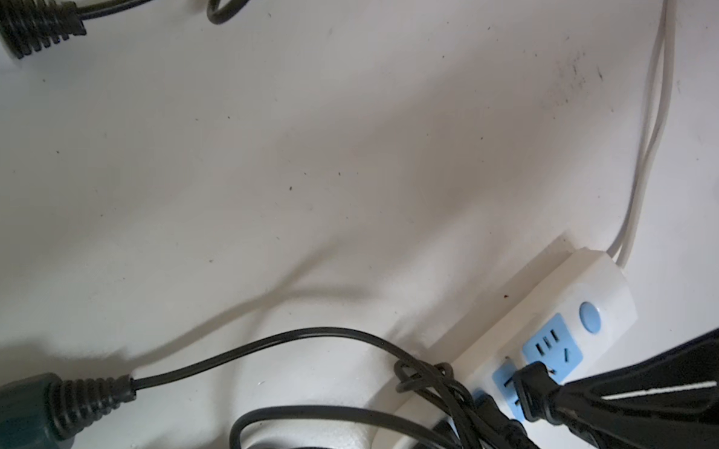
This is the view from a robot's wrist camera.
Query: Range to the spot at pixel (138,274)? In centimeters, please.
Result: 20.4 cm
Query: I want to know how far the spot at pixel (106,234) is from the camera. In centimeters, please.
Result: 20.3 cm
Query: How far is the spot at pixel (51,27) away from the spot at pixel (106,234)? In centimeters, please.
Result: 8.3 cm
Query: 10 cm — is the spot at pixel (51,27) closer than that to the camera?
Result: nope
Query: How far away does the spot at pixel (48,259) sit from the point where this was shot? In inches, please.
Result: 7.7 in
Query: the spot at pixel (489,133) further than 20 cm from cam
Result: yep
